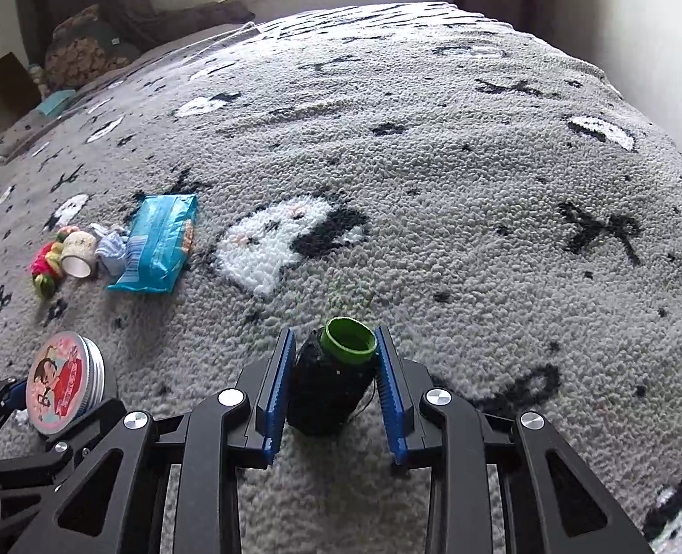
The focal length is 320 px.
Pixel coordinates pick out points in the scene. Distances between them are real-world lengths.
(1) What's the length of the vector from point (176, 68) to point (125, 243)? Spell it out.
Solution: Sixty-three centimetres.
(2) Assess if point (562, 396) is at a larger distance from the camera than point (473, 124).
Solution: No.
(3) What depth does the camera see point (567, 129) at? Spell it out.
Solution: Twenty-two centimetres.
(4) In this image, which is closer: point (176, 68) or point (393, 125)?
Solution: Point (393, 125).
